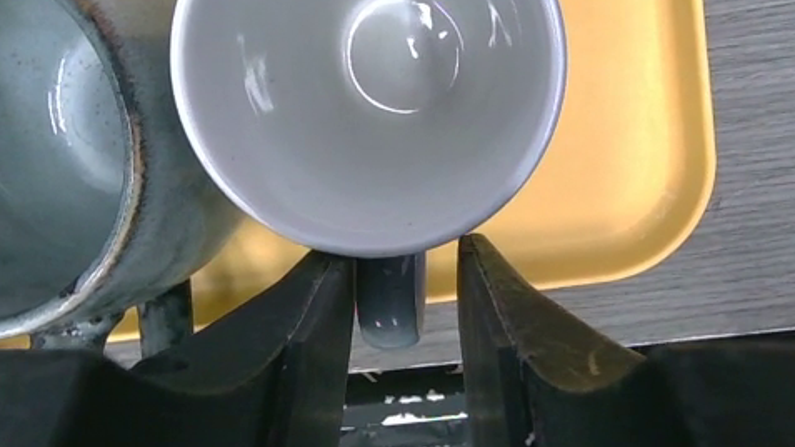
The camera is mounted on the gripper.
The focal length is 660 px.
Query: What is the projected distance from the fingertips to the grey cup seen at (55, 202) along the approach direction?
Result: 1.2 in
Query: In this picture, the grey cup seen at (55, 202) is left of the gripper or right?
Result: Left
